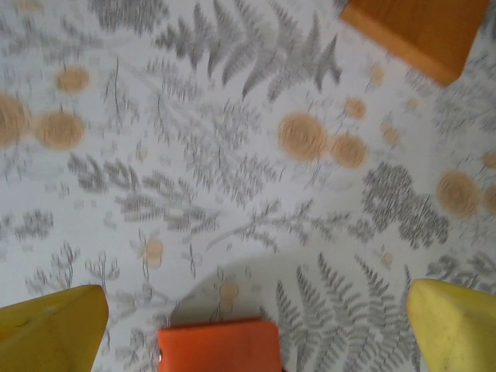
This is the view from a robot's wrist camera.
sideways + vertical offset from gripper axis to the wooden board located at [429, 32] Right: 159 mm; up: 79 mm
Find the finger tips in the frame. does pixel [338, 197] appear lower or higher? Higher
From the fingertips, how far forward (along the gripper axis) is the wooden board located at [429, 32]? 235 mm
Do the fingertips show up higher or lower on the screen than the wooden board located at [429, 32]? Lower
